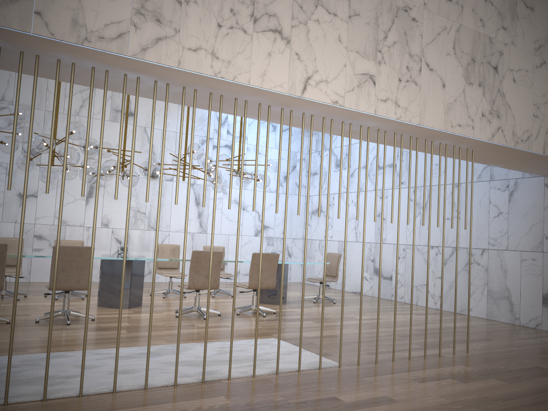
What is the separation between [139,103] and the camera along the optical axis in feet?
37.7

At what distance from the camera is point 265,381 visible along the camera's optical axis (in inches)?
161

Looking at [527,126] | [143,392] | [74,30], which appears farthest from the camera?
[527,126]

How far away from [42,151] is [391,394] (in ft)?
18.0

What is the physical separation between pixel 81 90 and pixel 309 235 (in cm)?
697

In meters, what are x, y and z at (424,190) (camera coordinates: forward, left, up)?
(5.35, -1.69, 0.17)

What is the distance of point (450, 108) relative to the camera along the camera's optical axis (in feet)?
17.1

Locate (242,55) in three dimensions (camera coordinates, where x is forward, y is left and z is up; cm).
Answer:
(392, 26, 124)

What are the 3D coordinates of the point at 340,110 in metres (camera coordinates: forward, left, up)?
(4.58, -0.64, 0.92)

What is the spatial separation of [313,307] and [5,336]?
514 cm

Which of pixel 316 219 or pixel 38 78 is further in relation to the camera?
pixel 316 219

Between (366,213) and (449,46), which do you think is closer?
(449,46)

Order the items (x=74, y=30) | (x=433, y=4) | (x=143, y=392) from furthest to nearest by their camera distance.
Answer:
(x=433, y=4), (x=143, y=392), (x=74, y=30)

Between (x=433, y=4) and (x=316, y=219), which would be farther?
(x=316, y=219)

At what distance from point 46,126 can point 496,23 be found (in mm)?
9046

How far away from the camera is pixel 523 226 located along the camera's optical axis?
26.5 ft

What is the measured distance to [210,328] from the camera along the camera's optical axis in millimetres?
6281

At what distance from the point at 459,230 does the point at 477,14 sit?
472 cm

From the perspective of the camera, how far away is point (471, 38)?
17.8 feet

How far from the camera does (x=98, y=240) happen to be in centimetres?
1091

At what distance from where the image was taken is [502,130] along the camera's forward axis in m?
5.67

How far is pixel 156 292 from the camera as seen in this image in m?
9.18

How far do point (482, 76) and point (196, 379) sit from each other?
4523 mm
